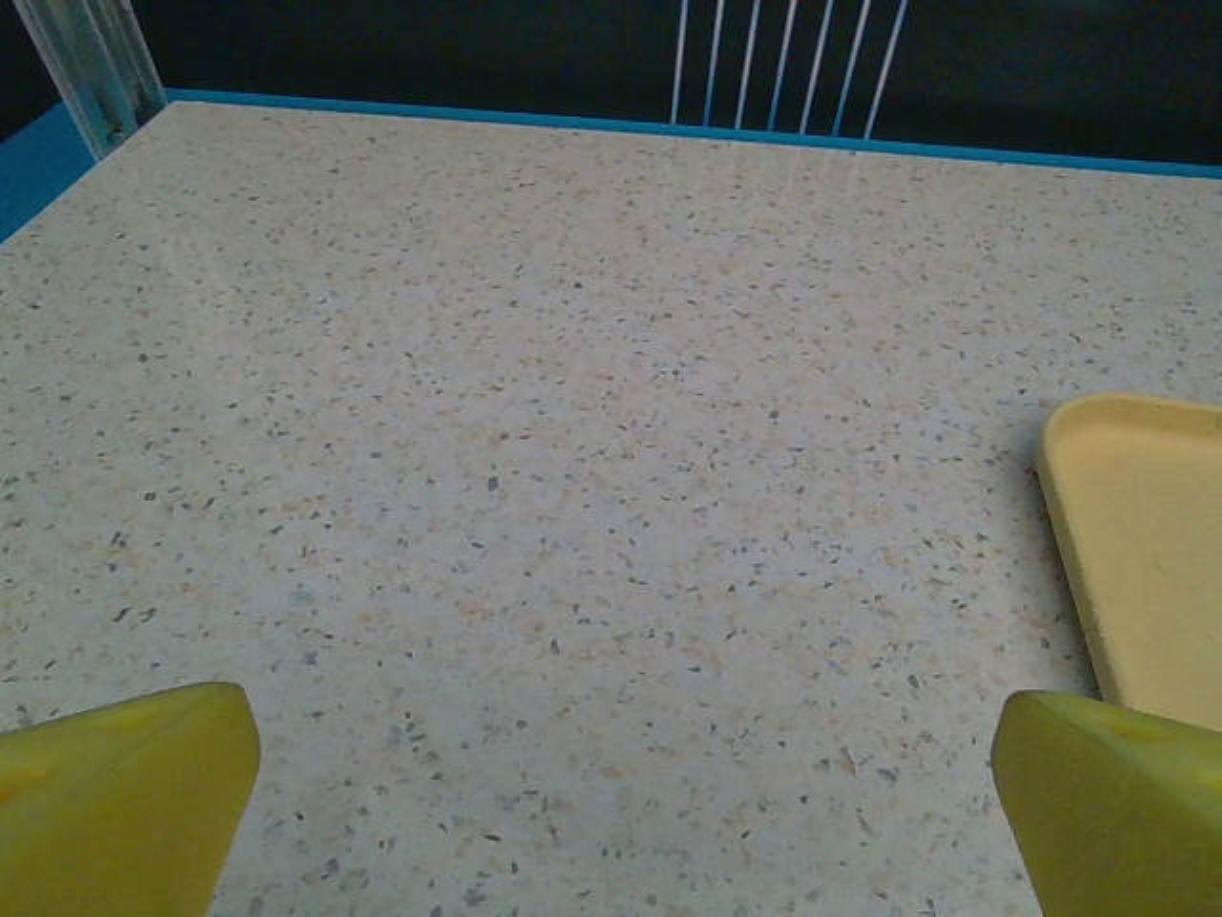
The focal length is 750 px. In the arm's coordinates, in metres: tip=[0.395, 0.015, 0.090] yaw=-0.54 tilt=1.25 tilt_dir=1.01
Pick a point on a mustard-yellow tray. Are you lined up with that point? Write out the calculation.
Mustard-yellow tray: at (1131, 463)
Where the gripper would land, going straight down: (598, 899)
Error right in the image ≈ 0.166 m
Error up in the image ≈ 0.124 m
Image right, in the arm's axes = (cos(yaw), sin(yaw)) = (cos(-0.54), sin(-0.54)) = (0.858, -0.514)
Image up, in the arm's axes = (-sin(yaw), cos(yaw)) = (0.514, 0.858)
Move = error right * image right + error up * image up = 0.166 * (0.858, -0.514) + 0.124 * (0.514, 0.858) = (0.206, 0.021) m
Goal = tip + move = (0.395, 0.015) + (0.206, 0.021) = (0.601, 0.036) m
Distance to move = sqrt(0.206^2 + 0.021^2) = 0.207 m
Lined up (within 0.02 m)? 0.207 >= 0.02, so no
